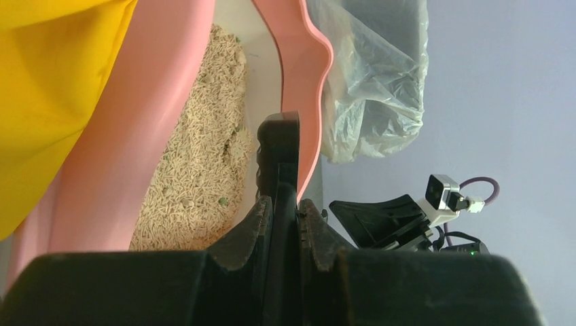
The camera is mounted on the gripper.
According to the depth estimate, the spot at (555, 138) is 72.0 centimeters from the camera.
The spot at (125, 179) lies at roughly 14.7 centimeters from the camera.
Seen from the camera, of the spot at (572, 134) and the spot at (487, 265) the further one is the spot at (572, 134).
